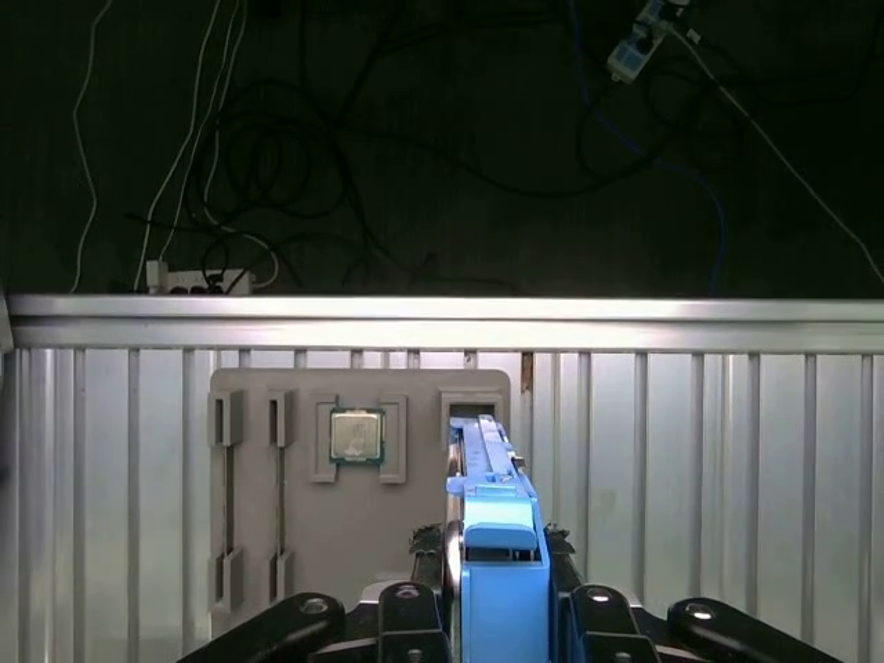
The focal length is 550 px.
Query: Pick the farther one: the processor chip or the white power strip at column 163, row 282.
Result: white power strip
Query: In the real world, how wide is the processor chip (centimeters)? Just the number.
Result: 3.4
